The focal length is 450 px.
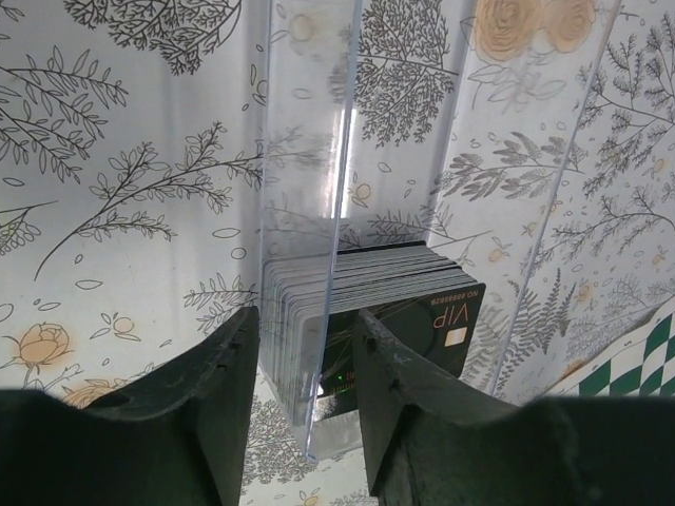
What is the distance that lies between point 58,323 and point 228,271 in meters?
0.07

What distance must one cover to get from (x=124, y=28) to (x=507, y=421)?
154 mm

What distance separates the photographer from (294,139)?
18.0cm

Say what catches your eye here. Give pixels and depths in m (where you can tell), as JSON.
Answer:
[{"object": "clear acrylic box", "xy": [309, 158]}, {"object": "credit cards", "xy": [409, 306], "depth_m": 0.182}]

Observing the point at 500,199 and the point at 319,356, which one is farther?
the point at 500,199

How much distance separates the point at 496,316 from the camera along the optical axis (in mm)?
296

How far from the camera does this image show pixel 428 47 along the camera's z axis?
0.626 ft

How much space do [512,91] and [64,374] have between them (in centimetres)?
23.7

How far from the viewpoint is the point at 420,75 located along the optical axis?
0.638 feet

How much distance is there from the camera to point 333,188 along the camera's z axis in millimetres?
199

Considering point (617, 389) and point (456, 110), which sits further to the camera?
point (617, 389)

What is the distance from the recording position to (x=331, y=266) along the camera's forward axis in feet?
0.62

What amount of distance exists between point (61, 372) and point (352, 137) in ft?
0.51

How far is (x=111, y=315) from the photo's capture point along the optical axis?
176 millimetres

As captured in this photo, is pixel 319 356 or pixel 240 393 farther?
pixel 319 356

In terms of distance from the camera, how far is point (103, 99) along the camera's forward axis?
144 mm

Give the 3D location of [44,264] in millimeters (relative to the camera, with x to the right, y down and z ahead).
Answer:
(-105, 4, 156)

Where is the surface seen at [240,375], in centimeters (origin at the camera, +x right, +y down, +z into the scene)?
(-2.3, 2.9, 10.5)
